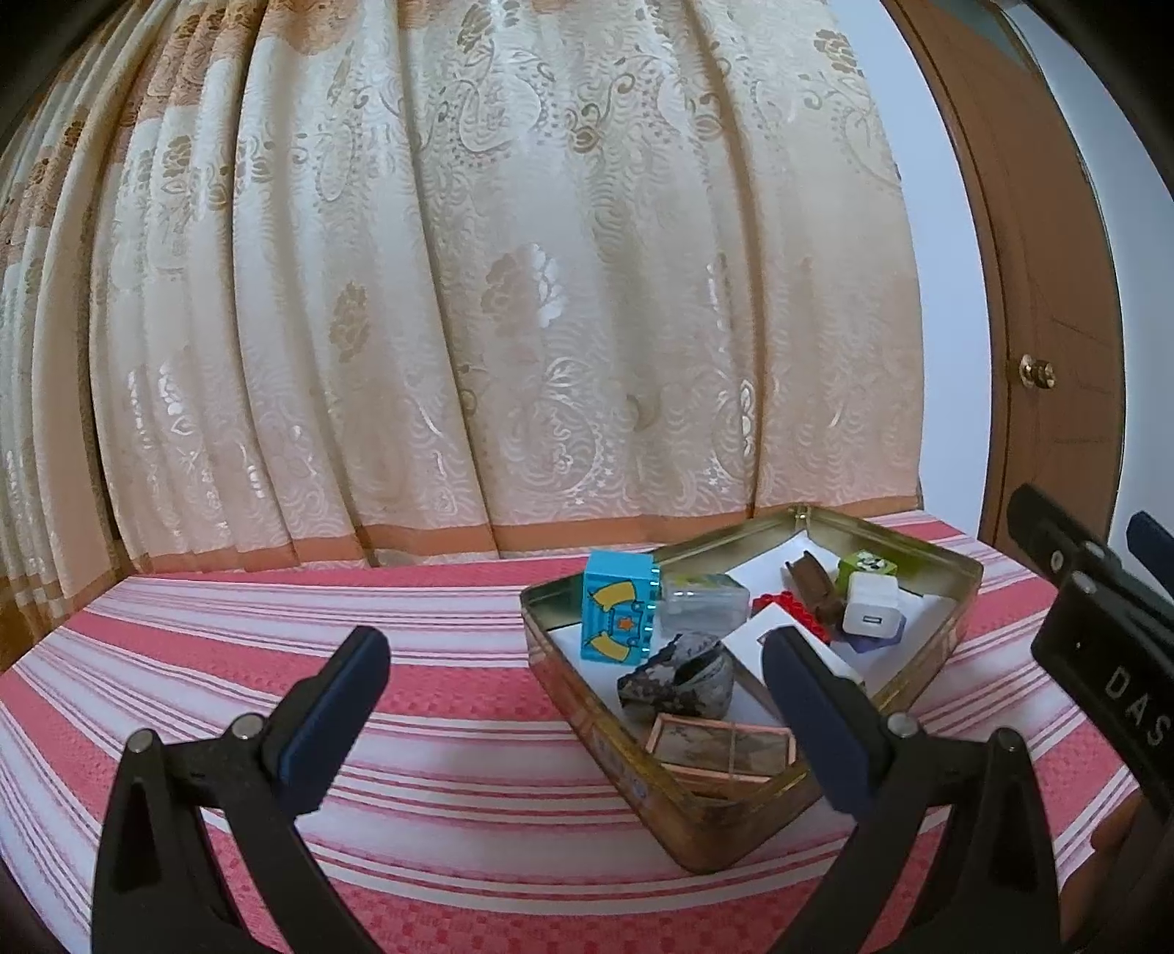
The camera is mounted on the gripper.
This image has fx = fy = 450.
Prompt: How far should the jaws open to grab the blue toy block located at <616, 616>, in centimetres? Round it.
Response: roughly 4 centimetres

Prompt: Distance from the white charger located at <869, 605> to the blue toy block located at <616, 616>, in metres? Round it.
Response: roughly 0.16 metres

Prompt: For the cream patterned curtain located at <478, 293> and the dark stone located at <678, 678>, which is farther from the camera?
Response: the cream patterned curtain

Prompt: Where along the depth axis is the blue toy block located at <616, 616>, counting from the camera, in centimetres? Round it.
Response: roughly 25 centimetres

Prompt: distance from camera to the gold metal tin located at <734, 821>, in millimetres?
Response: roughly 116 millimetres

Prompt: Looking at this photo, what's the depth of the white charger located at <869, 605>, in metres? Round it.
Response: roughly 0.22 metres

